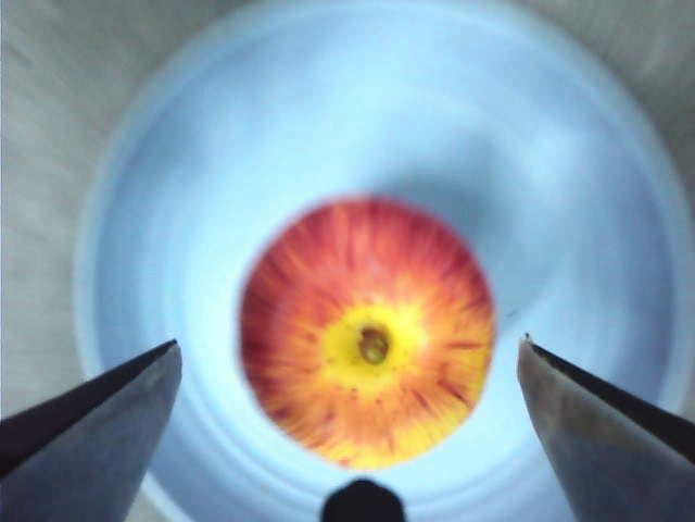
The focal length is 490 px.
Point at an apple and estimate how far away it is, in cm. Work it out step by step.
Location: (368, 332)
Edges: (276, 239), (460, 423)
Apparent size = sqrt((460 - 276)**2 + (423 - 239)**2) = 260 px
True size ~ 6.3 cm
Distance = focal length * true size / apparent size = 490 * 6.3 / 260 = 11.9 cm
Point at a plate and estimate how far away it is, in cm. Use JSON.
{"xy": [197, 143], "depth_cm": 19.1}
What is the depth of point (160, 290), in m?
0.20
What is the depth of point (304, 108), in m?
0.19
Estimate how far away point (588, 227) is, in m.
0.18
